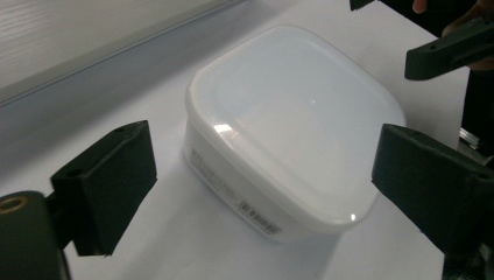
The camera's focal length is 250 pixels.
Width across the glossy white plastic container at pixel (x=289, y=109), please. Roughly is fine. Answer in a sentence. In reality, the glossy white plastic container at pixel (x=289, y=109) is 113 millimeters wide.
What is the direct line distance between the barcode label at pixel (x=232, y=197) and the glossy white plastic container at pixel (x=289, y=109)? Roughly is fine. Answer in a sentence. The barcode label at pixel (x=232, y=197) and the glossy white plastic container at pixel (x=289, y=109) are 63 millimeters apart.
